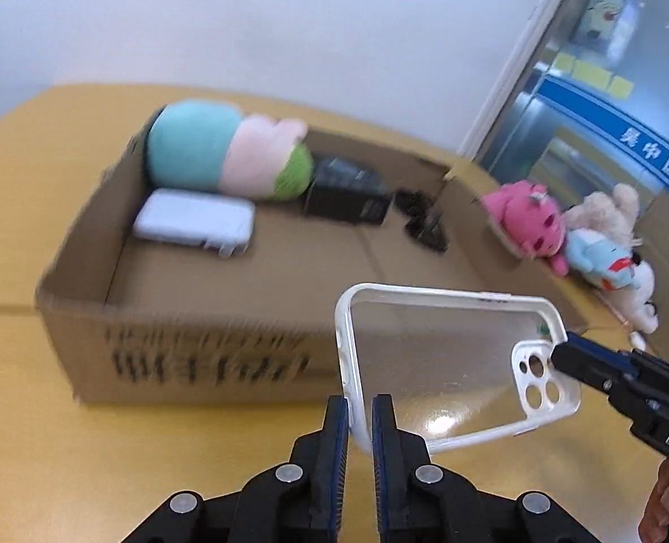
Please tell me the depth of pixel column 303, row 426 as seen from the camera.
around 0.212 metres
What's the distance from my viewpoint to pixel column 289, row 136?
around 0.363 metres
What's the length of the vector from pixel column 316, row 518 to pixel column 303, row 426?
around 0.158 metres
Give me the range from the camera to pixel column 261, row 38.
around 0.746 metres
Which is further into the scene, pixel column 202, row 529 or pixel column 614, row 221?
pixel column 614, row 221
what depth is pixel column 206, row 33 at
around 0.693 metres
Tell me how far it is between pixel column 206, row 33 and pixel column 202, row 529.
around 0.976 metres
For the log: distance between pixel column 261, row 38 and pixel column 614, row 221?
around 0.966 metres
